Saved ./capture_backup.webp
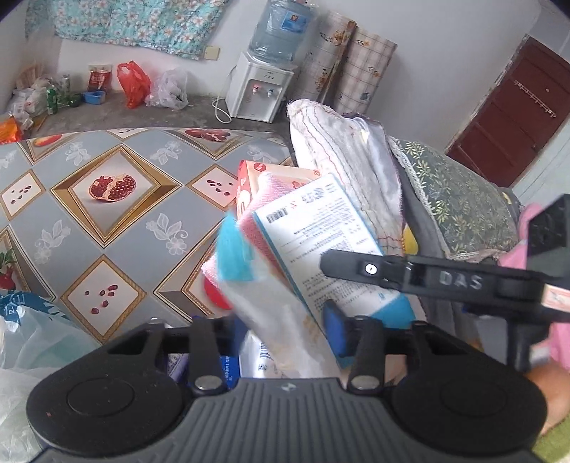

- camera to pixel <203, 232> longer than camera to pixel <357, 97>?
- No
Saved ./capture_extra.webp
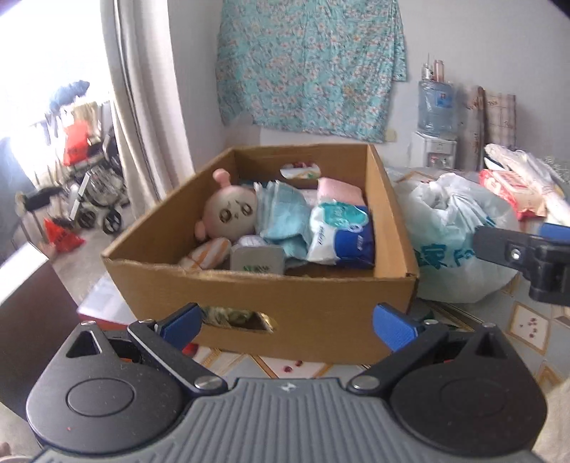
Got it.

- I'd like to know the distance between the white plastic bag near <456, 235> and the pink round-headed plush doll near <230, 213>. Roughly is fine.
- 10 inches
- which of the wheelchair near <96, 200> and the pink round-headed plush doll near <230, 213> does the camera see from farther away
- The wheelchair
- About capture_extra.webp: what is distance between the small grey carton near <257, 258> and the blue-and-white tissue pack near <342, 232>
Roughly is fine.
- 5 inches
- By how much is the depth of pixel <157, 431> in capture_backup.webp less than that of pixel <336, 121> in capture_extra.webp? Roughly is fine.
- 67 inches
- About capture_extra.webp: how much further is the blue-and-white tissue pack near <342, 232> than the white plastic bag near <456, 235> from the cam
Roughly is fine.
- 5 inches
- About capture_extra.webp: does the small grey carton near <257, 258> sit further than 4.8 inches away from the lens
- Yes
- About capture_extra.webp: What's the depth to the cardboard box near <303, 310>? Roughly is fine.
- 7 inches
